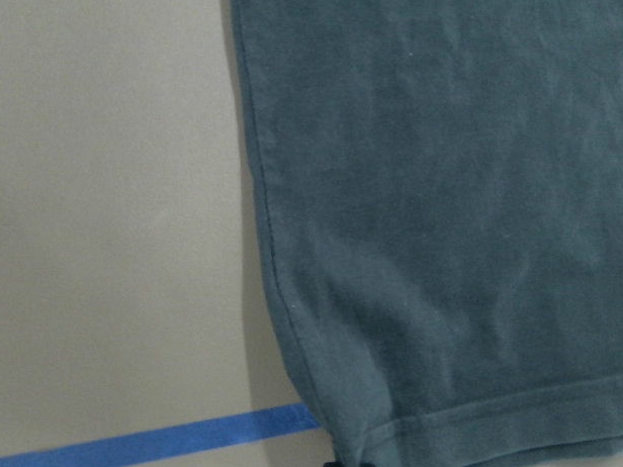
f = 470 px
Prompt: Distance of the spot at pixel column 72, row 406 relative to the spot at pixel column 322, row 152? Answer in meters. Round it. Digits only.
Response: 0.13

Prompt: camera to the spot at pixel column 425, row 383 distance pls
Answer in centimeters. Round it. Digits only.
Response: 18

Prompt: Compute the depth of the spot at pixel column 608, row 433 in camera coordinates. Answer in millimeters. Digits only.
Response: 193

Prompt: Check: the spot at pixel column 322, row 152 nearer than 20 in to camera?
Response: yes

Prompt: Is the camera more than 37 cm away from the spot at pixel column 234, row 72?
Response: no

